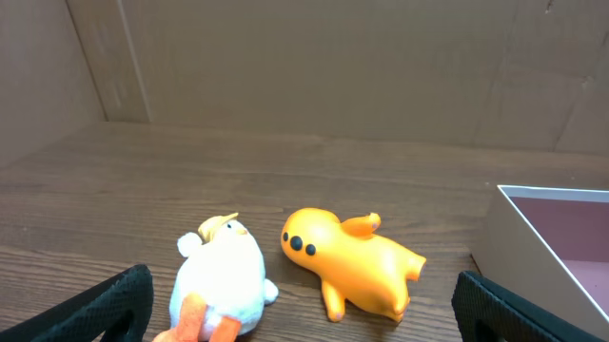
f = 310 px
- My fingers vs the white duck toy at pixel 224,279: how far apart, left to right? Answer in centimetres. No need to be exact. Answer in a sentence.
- Centering the tool tip on the white duck toy at pixel 224,279 calls for a sideways translation of 6 centimetres left.
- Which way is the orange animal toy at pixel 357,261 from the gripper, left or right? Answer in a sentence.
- Horizontally, the orange animal toy at pixel 357,261 is offset from the gripper to the right.
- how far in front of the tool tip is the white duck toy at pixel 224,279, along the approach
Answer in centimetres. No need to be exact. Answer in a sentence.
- Along where the gripper points, the separation between its tips and the white duck toy at pixel 224,279 is 10 centimetres.
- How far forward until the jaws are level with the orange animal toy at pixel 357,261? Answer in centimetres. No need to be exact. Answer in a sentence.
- Measured along the approach axis, the fingertips are short of the orange animal toy at pixel 357,261 by 13 centimetres.
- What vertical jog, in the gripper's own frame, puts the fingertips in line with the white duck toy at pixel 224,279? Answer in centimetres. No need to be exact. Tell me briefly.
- Move 10 centimetres down.
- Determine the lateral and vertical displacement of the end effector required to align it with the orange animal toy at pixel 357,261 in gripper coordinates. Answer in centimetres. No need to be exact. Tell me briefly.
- Shift 4 centimetres right and 11 centimetres down.
